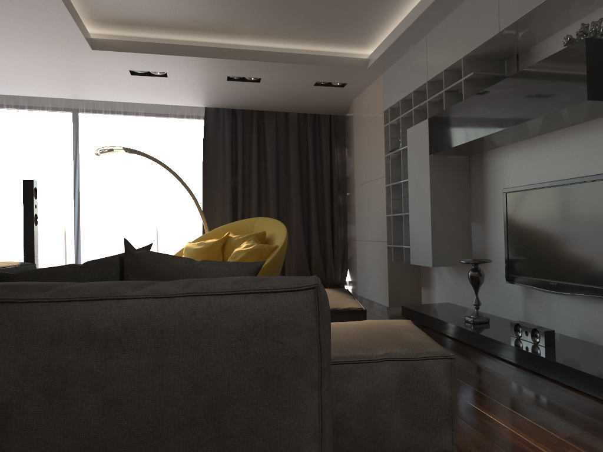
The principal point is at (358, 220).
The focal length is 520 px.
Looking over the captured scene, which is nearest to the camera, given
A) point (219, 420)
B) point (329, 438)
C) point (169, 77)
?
point (219, 420)

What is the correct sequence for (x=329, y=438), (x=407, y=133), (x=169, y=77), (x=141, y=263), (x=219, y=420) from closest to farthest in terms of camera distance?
1. (x=219, y=420)
2. (x=329, y=438)
3. (x=141, y=263)
4. (x=407, y=133)
5. (x=169, y=77)

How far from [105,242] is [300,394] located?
622 centimetres

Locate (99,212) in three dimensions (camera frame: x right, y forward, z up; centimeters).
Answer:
(-337, 674, 11)

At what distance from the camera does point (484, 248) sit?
14.3 ft

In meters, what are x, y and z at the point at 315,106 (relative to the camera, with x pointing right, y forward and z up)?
(-0.57, 6.92, 1.53)

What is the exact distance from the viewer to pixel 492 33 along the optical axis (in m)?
3.45

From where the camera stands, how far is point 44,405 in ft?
4.42

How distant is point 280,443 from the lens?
4.70ft

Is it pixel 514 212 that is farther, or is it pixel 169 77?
pixel 169 77

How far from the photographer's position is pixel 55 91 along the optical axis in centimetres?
593

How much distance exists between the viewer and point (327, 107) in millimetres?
7038

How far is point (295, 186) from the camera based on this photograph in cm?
736

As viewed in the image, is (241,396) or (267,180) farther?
(267,180)

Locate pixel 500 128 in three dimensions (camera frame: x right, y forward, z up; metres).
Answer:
(0.93, 3.38, 0.61)

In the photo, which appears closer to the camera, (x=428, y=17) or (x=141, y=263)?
(x=141, y=263)

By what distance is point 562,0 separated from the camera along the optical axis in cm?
293

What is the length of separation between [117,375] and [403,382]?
911 millimetres

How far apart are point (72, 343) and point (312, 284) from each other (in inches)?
25.9

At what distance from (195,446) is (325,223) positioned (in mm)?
6197

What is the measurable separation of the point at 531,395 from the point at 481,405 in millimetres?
301

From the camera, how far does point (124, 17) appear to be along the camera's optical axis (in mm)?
4419

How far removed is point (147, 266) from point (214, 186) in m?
5.48
